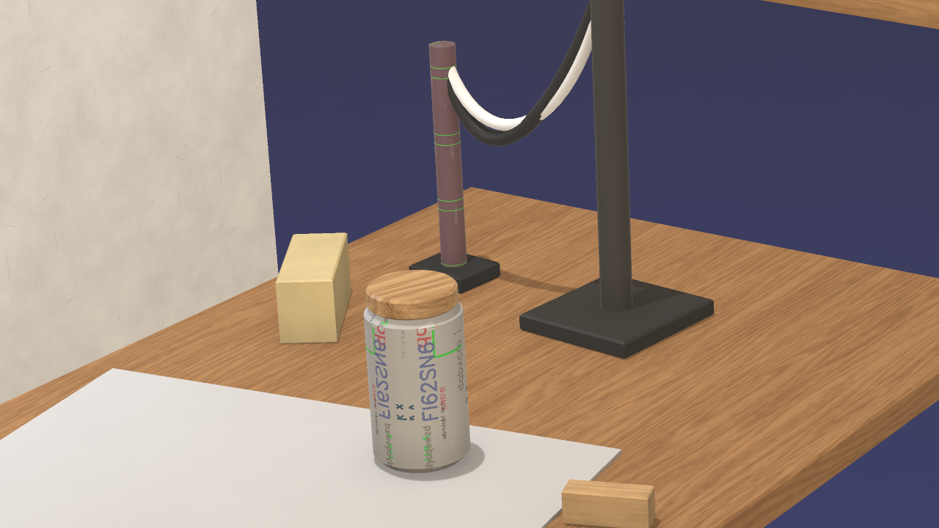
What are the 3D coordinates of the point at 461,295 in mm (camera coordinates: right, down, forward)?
(-7, 27, 2146)

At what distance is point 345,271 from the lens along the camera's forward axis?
6.966 ft

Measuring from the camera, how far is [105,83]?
2.388 meters

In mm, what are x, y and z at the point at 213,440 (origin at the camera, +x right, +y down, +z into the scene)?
(-192, 133, 1877)

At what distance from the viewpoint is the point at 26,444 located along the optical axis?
1887mm

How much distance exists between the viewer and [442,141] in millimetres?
2129

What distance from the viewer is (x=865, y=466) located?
332.3cm

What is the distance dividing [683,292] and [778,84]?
117.94 inches

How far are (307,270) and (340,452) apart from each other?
0.839ft

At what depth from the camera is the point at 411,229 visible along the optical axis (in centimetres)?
231.3

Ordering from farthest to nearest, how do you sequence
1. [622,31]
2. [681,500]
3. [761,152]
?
[761,152] > [622,31] > [681,500]

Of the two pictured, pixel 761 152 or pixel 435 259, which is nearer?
pixel 435 259

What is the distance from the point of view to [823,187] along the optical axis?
440.9 cm

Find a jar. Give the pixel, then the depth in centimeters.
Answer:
(417, 371), 177.0 centimeters

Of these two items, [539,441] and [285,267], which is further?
[285,267]

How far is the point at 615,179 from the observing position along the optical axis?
79.13 inches

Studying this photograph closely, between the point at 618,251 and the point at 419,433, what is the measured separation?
1.045ft

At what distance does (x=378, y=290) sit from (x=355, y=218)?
102.53 inches
